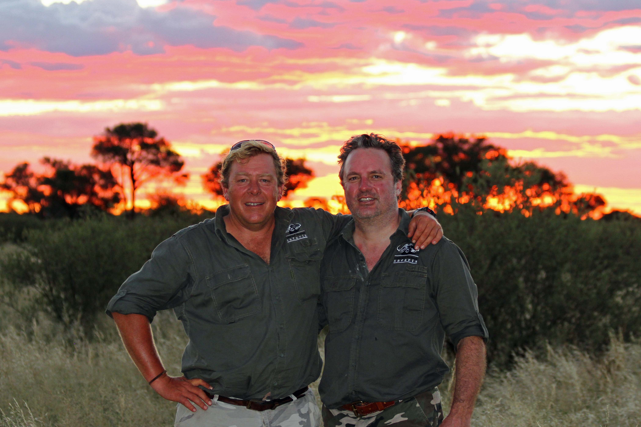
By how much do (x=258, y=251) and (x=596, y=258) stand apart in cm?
707

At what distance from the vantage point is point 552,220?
28.9ft

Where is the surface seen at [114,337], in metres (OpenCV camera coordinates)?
(-3.03, 1.82, 9.78)

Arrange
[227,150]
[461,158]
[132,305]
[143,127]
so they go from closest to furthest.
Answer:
[132,305]
[227,150]
[461,158]
[143,127]

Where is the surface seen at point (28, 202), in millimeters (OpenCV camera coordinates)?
(-21247, -801, 48710)

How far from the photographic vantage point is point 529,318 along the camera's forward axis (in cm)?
886

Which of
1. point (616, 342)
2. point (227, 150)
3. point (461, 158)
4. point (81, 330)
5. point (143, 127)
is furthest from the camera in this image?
point (143, 127)

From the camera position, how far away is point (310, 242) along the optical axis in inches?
148

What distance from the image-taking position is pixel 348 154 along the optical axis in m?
3.90

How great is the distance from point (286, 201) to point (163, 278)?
54.0ft

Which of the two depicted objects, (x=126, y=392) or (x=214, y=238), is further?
(x=126, y=392)

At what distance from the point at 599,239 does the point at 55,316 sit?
8.77 m

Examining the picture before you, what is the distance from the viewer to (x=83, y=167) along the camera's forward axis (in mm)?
44066

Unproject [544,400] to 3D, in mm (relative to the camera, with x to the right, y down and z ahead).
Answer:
(2280, 1905, 6659)

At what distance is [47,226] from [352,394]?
11350mm

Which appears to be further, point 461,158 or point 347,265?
point 461,158

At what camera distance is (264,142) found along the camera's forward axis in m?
3.83

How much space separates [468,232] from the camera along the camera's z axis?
8.76 metres

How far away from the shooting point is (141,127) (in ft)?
143

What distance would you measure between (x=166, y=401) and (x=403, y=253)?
4.09m

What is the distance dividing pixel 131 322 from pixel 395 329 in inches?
55.2

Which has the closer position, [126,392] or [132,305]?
[132,305]

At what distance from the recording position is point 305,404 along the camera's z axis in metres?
3.64
